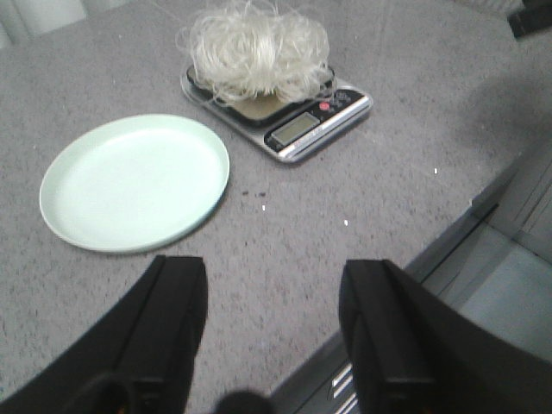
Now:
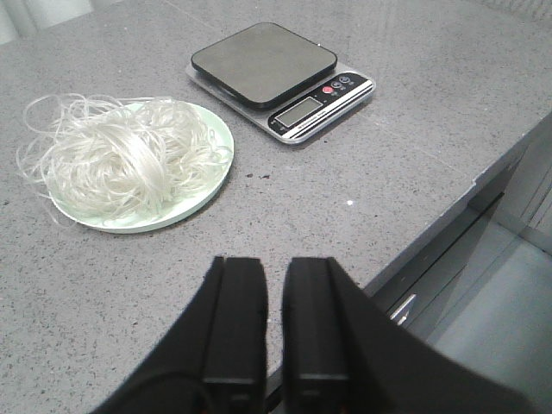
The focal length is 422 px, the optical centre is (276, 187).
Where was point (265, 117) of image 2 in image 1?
[261, 134]
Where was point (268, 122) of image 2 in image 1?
[264, 138]
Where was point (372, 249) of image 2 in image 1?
hidden
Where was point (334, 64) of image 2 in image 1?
[331, 79]
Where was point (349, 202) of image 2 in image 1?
[345, 222]
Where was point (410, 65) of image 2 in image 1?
[406, 80]
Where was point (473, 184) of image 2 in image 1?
[470, 204]
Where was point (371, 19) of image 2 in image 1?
[368, 31]
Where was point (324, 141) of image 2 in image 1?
[321, 158]
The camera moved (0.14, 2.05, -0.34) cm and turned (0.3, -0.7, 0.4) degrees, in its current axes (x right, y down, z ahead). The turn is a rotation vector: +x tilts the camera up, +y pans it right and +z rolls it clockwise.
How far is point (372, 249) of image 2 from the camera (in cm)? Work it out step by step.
In image 1: hidden, so can't triangulate
Depth ≈ 36.1 cm
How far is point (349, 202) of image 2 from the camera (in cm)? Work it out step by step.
In image 1: (345, 222)
Lens distortion: small
Corrected for the turn = (345, 222) rotated by (-0.3, 0.7, -0.4) degrees = (351, 224)
Disparity in y = 224 − 202 = 22 px
Pixels from centre = 224 − 187 = 37 px
Depth = (focal length × move down − pixels from centre × move ahead) / disparity = (422 × 2.05 − 37 × (-0.34)) / 22 = (865.1 − (-12.58)) / 22 = 877.68 / 22 = 39.9 cm
